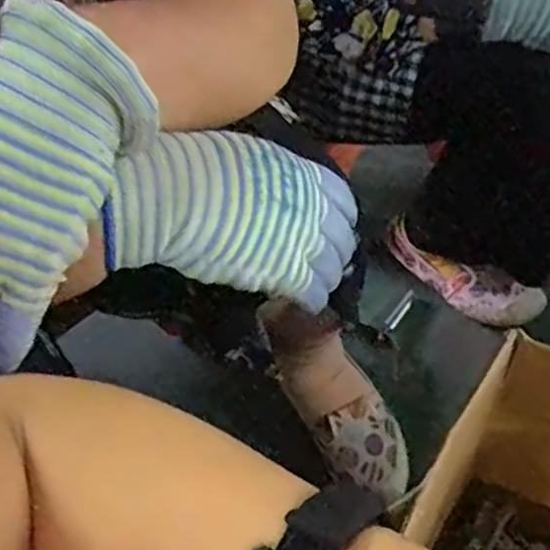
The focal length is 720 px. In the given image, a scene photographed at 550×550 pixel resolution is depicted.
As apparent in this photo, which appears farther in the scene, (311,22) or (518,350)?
(311,22)

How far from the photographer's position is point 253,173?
0.371m

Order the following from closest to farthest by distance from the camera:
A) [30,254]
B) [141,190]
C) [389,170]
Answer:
[30,254] < [141,190] < [389,170]

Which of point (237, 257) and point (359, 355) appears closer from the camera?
point (237, 257)

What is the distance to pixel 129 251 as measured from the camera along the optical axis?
0.348 metres

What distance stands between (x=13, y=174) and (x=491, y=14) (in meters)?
0.419

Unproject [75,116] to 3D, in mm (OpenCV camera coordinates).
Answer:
(-85, -68, 309)

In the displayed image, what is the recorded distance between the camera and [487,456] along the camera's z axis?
0.510 metres

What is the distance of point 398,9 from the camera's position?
1.874 ft

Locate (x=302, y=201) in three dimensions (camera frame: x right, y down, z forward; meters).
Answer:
(0.015, -0.040, 0.391)

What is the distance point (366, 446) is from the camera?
0.774 metres

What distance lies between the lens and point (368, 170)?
1048 millimetres

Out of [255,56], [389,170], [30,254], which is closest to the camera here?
[30,254]

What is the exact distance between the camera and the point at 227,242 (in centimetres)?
36.3

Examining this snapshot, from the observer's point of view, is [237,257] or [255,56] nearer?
[237,257]

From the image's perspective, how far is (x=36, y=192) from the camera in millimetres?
298

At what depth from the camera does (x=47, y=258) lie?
0.970 feet

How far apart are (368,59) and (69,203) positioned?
403mm

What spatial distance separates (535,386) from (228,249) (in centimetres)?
24.2

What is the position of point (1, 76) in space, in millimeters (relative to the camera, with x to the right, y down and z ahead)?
(-113, -82, 302)

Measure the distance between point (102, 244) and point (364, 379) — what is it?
0.536 meters

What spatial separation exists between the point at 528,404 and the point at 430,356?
41.2 cm

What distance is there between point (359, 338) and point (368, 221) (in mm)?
268
